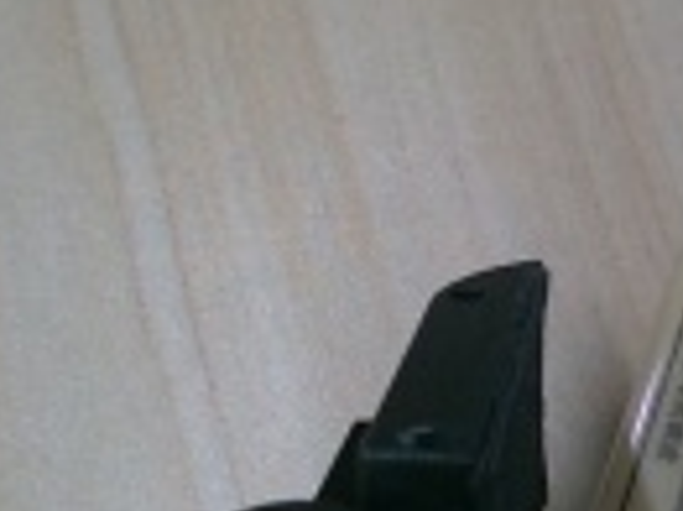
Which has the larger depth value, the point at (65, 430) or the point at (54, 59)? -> It would be the point at (54, 59).
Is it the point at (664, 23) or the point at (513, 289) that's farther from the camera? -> The more distant is the point at (664, 23).
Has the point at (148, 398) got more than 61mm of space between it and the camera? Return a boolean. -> True
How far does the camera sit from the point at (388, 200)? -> Roughly 133mm from the viewpoint.
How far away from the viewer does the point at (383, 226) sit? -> Roughly 132mm from the viewpoint.
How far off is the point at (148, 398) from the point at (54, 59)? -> It's about 48mm.
